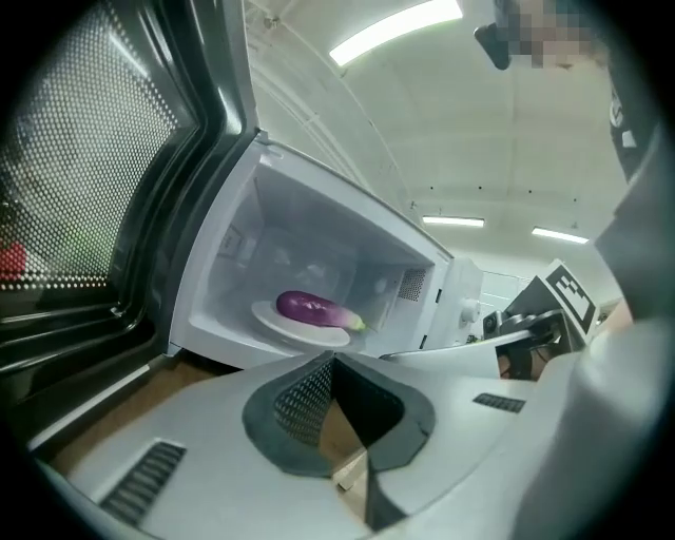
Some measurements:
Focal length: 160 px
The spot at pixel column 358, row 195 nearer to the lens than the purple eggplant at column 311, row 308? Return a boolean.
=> True
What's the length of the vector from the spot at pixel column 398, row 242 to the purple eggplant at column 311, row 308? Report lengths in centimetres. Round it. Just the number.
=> 16
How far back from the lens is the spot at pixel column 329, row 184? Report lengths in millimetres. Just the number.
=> 163
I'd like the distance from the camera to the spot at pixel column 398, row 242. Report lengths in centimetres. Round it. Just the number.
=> 21
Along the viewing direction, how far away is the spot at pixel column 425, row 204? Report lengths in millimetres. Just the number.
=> 3416
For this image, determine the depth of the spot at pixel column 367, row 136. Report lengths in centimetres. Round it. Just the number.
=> 215
